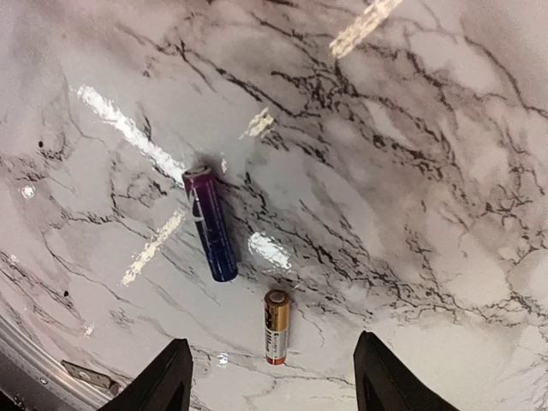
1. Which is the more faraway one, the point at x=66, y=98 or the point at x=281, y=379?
point at x=281, y=379
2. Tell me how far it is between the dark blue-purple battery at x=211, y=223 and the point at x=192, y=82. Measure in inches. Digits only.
1.8
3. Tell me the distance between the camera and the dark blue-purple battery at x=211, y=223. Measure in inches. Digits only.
3.8
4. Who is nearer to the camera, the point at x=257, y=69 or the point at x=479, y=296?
point at x=257, y=69
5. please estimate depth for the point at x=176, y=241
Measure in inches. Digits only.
4.4
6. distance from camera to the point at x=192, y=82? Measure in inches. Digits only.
3.4
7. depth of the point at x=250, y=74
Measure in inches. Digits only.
3.3
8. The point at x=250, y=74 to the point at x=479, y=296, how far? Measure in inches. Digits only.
5.4
